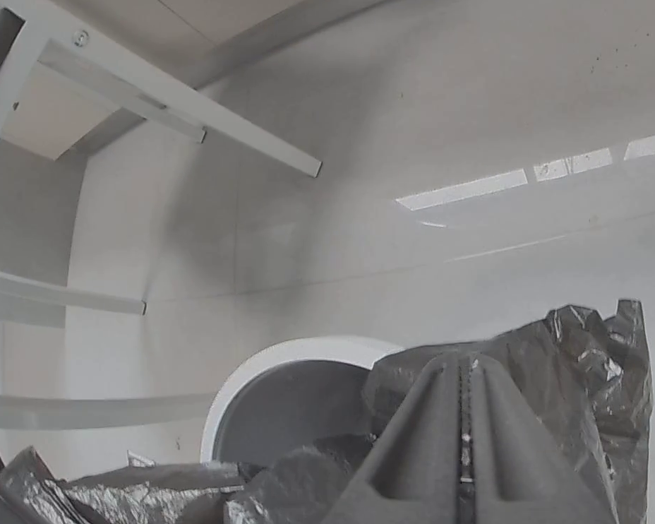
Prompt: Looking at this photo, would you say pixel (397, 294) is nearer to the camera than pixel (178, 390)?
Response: yes

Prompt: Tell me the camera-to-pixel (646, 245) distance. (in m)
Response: 0.284 metres

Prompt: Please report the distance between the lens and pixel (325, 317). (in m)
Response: 0.516 metres

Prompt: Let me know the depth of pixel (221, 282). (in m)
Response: 0.649 metres

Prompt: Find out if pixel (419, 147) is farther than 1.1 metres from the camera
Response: no

